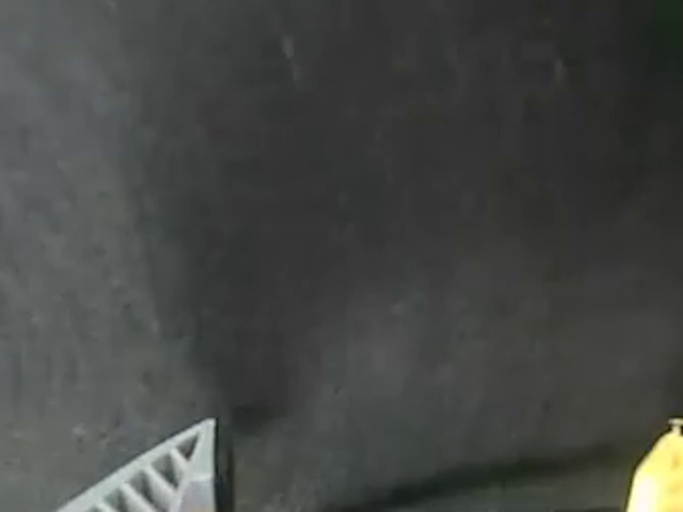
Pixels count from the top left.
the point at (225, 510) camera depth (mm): 120
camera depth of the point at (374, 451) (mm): 134
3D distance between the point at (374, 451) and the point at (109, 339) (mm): 42
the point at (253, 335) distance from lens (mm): 119
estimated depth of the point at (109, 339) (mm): 118
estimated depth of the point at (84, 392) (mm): 124
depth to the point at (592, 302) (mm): 118
